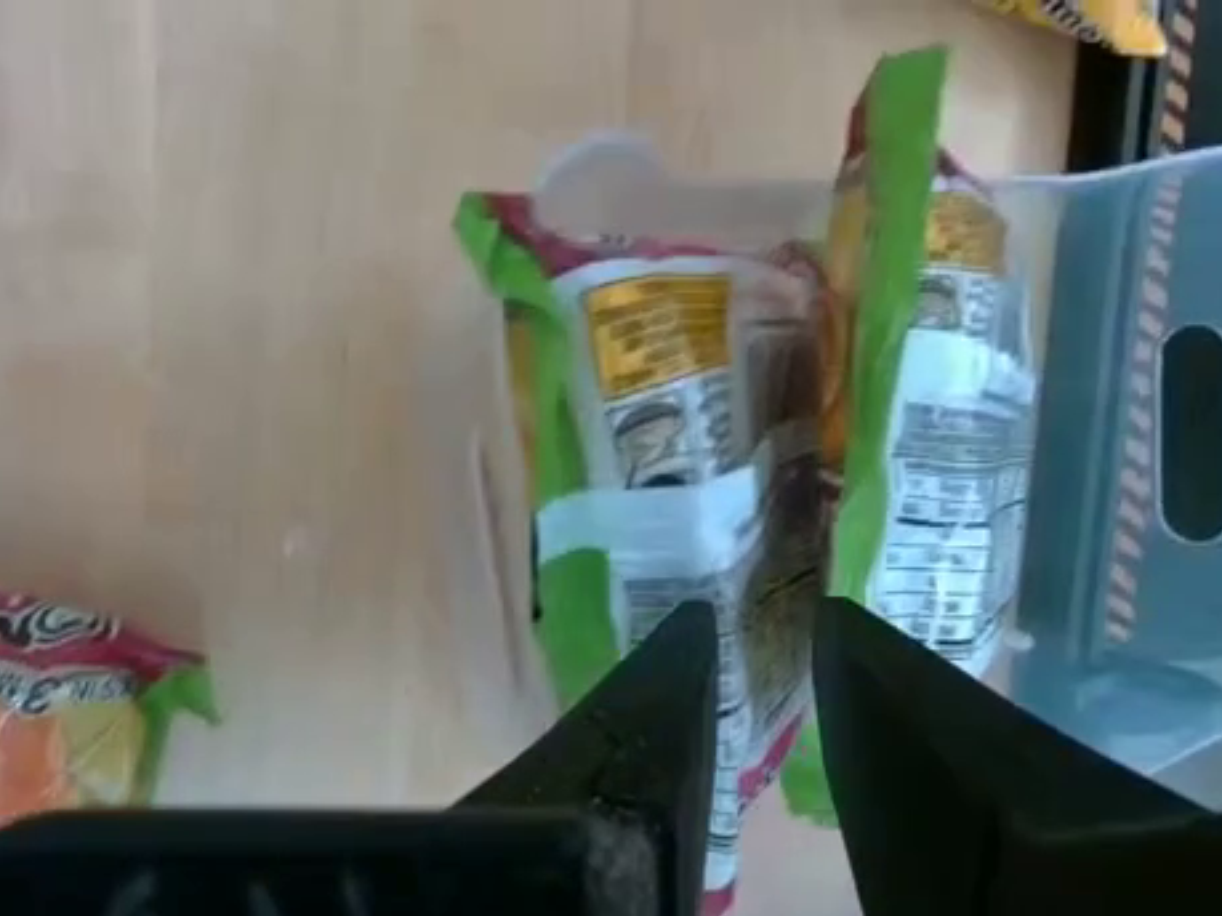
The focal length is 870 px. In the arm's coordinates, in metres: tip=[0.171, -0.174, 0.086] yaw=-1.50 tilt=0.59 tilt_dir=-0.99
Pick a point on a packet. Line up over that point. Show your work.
Packet: pixel (1, 696)
Spot straight below the gripper: (498, 536)
Offset right in the picture ≈ -0.086 m
Offset up in the picture ≈ -0.015 m
Picture right, in the arm's axes = (cos(yaw), sin(yaw)) = (cos(-1.50), sin(-1.50)) = (0.071, -0.997)
Picture up, in the arm's axes = (-sin(yaw), cos(yaw)) = (0.997, 0.071)
Move = offset right × picture right + offset up × picture up = -0.086 × (0.071, -0.997) + (-0.015) × (0.997, 0.071) = (-0.021, 0.085) m
New position = tip + move = (0.171, -0.174) + (-0.021, 0.085) = (0.150, -0.089) m
Distance to move = √((-0.021)² + 0.085²) = 0.088 m
Lined up before moving (within 0.02 m)? 0.088 ≥ 0.02, so no
